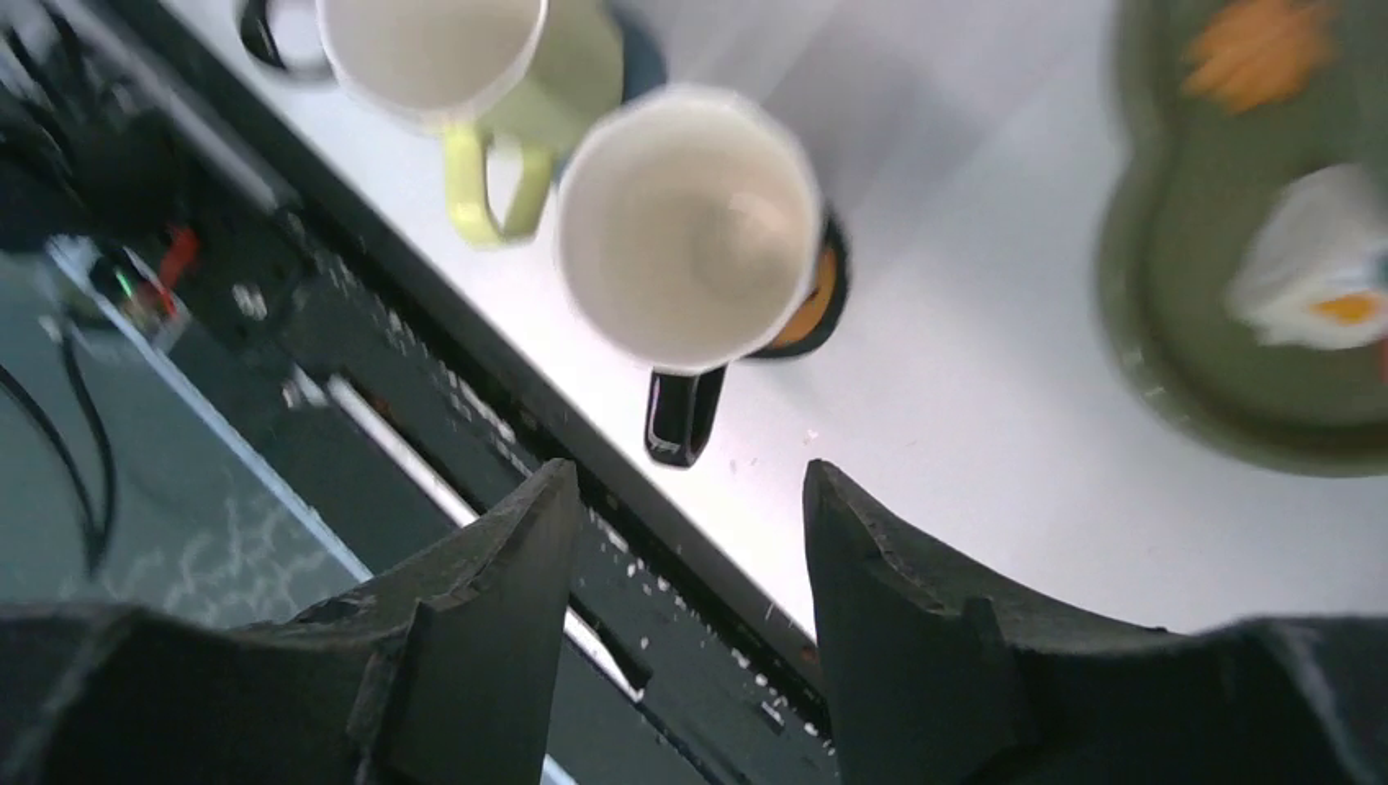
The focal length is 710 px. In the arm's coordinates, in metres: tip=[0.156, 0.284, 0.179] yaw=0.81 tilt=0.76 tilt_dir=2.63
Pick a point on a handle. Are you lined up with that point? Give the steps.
Handle: pixel (681, 404)
Going straight down, the gripper lands at: (785, 365)
Gap right in the picture ≈ -0.023 m
Gap up in the picture ≈ -0.002 m
Picture right, in the arm's axes = (cos(yaw), sin(yaw)) = (cos(0.81), sin(0.81)) = (0.689, 0.724)
Picture up, in the arm's axes = (-sin(yaw), cos(yaw)) = (-0.724, 0.689)
Move = gap right × picture right + gap up × picture up = -0.023 × (0.689, 0.724) + (-0.002) × (-0.724, 0.689) = (-0.014, -0.018) m
New position = tip + move = (0.156, 0.284) + (-0.014, -0.018) = (0.142, 0.266) m
Length of the move = √((-0.014)² + (-0.018)²) = 0.023 m
Lined up (within 0.02 m)? 0.023 ≥ 0.02, so no
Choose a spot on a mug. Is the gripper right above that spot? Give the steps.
Mug: pixel (488, 69)
Going straight down, the gripper lands at: (785, 365)
Gap right in the picture ≈ -0.090 m
Gap up in the picture ≈ 0.109 m
Picture right, in the arm's axes = (cos(yaw), sin(yaw)) = (cos(0.81), sin(0.81)) = (0.689, 0.724)
Picture up, in the arm's axes = (-sin(yaw), cos(yaw)) = (-0.724, 0.689)
Move = gap right × picture right + gap up × picture up = -0.090 × (0.689, 0.724) + 0.109 × (-0.724, 0.689) = (-0.141, 0.010) m
New position = tip + move = (0.156, 0.284) + (-0.141, 0.010) = (0.015, 0.294) m
Length of the move = √((-0.141)² + 0.010²) = 0.141 m
Lined up (within 0.02 m)? 0.141 ≥ 0.02, so no
